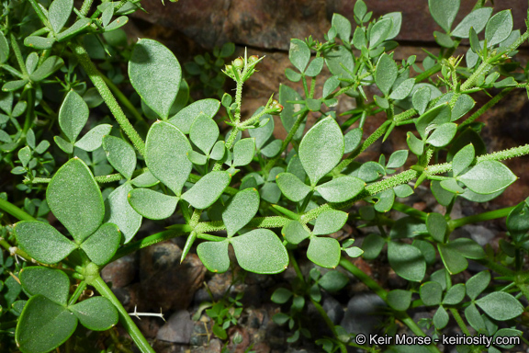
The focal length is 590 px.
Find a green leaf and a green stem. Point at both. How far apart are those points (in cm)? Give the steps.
Green leaf: pixel (76, 199), depth ≈ 10.0 cm
Green stem: pixel (107, 96), depth ≈ 11.7 cm
Offset across the image ≈ 2.0 cm
Depth offset = 11.7 - 10.0 = 1.7 cm
Straight-line distance = √(offset across the image² + depth offset²) = √(2.0² + 1.7²) = 2.6 cm
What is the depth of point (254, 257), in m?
0.102
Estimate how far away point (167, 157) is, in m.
0.101
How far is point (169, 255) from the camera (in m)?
0.172
